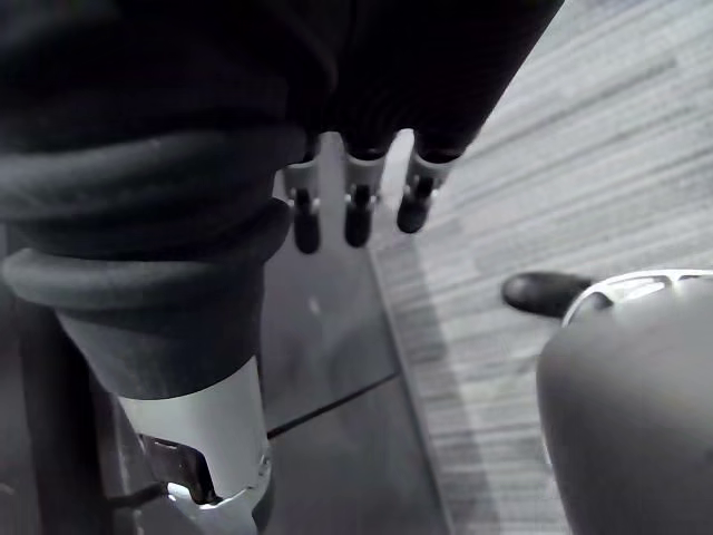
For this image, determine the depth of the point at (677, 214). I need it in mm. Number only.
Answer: 481
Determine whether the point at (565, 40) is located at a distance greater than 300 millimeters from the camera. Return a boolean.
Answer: true
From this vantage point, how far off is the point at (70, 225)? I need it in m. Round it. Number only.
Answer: 0.05
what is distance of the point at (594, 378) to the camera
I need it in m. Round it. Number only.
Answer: 0.08
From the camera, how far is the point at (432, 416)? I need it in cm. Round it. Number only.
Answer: 63
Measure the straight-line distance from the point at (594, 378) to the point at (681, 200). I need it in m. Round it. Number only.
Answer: 0.60
